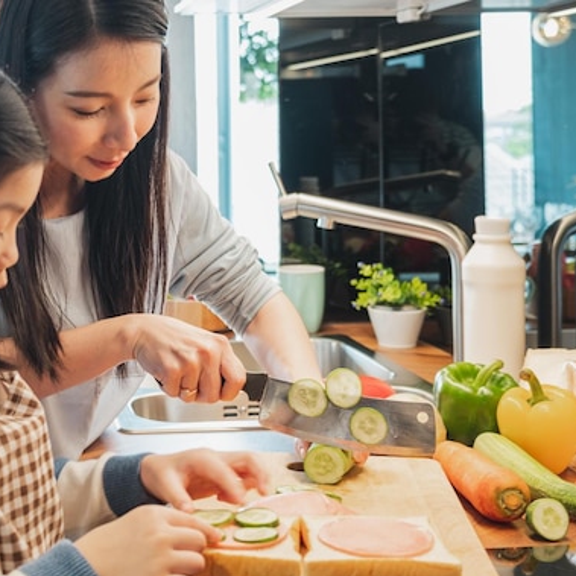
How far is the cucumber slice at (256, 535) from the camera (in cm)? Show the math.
Edge pixels: (232, 536), (279, 535)
Actual size ≈ 5.0 cm
Size in pixels = sqrt((279 - 232)^2 + (536 - 535)^2) = 47 px
Focal length ≈ 1090 px
Depth = focal length * actual size / size in pixels = 1090 * 5.0 / 47 = 116.0 cm
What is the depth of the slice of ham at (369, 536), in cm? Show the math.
Edge pixels: (317, 535), (434, 538)
Actual size ≈ 12.4 cm
Size in pixels = sqrt((434 - 317)^2 + (538 - 535)^2) = 117 px
Depth = focal length * actual size / size in pixels = 1090 * 12.4 / 117 = 115.5 cm
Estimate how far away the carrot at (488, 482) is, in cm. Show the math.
Edge pixels: (433, 456), (525, 510)
Actual size ≈ 13.5 cm
Size in pixels = sqrt((525 - 433)^2 + (510 - 456)^2) = 107 px
Depth = focal length * actual size / size in pixels = 1090 * 13.5 / 107 = 137.5 cm
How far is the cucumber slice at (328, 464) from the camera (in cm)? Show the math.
Edge pixels: (303, 464), (354, 464)
Actual size ≈ 6.7 cm
Size in pixels = 354 - 303 = 51 px
Depth = focal length * actual size / size in pixels = 1090 * 6.7 / 51 = 143.2 cm
